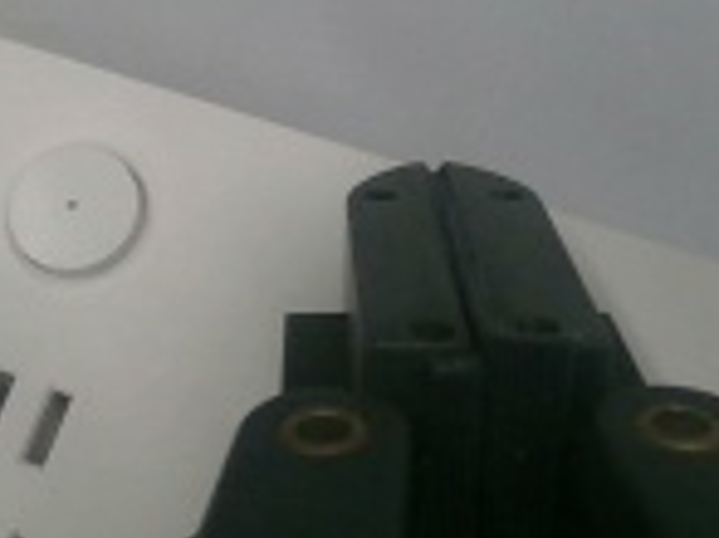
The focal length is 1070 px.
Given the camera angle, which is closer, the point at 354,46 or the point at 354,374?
the point at 354,374

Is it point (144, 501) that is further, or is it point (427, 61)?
point (427, 61)

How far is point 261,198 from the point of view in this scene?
11.6 cm

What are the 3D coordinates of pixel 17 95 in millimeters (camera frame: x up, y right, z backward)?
(20, -39, -119)

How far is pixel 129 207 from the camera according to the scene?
0.373 feet

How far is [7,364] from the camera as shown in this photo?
0.365 feet

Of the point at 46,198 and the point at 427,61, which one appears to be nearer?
the point at 46,198

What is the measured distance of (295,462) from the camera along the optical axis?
0.068 metres

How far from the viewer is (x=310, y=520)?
0.063 meters

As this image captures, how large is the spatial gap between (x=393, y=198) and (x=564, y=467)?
3.2 centimetres

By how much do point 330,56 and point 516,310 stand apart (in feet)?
0.284

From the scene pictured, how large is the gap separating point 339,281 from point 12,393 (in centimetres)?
3.6

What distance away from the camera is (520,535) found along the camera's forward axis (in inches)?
3.07

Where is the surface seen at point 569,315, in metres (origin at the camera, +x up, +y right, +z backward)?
(-0.003, 0.015, -0.077)

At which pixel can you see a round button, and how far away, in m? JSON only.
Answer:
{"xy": [75, 207], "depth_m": 0.115}

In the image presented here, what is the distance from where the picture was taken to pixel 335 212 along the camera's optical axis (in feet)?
0.380

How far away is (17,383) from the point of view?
0.363 feet
